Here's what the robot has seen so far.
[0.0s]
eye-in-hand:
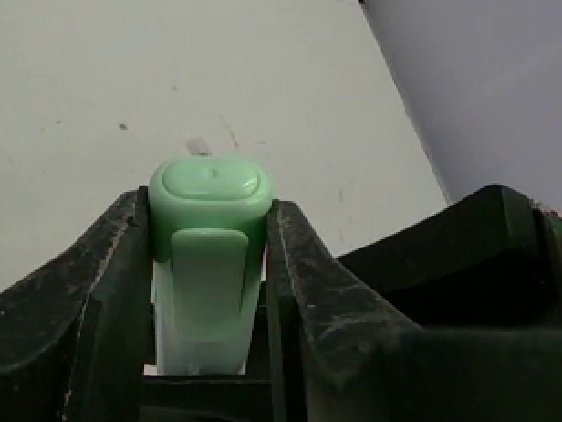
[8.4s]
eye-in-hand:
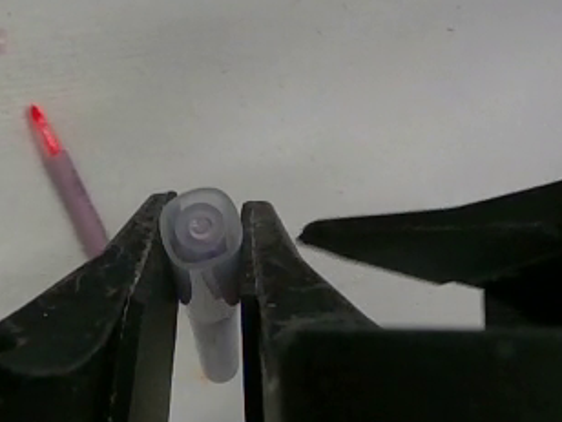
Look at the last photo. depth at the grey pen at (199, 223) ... 0.12 metres
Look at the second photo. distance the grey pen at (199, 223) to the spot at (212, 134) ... 0.28 metres
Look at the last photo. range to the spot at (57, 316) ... 0.09 metres
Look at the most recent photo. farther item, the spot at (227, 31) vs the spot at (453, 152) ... the spot at (453, 152)
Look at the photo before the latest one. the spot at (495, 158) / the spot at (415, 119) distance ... 0.11 metres
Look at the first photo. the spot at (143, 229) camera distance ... 0.13 metres
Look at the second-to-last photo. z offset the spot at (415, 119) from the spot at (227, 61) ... 0.21 metres
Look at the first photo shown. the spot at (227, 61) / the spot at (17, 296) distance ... 0.61 metres
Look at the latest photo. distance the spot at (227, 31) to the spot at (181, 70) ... 0.04 metres
